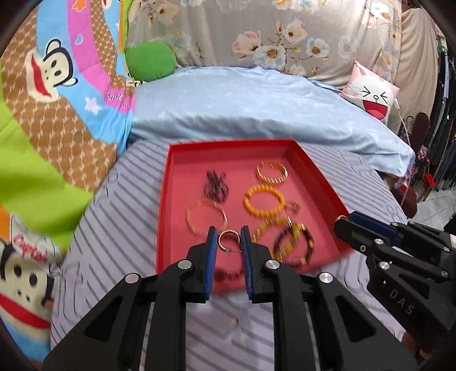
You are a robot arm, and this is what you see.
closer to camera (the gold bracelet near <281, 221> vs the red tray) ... the gold bracelet
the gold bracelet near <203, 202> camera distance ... 265 millimetres
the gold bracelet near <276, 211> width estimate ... 67 millimetres
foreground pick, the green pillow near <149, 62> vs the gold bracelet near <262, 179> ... the gold bracelet
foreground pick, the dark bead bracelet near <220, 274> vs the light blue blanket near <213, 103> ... the dark bead bracelet
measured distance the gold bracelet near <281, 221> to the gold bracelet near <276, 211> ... 19 millimetres
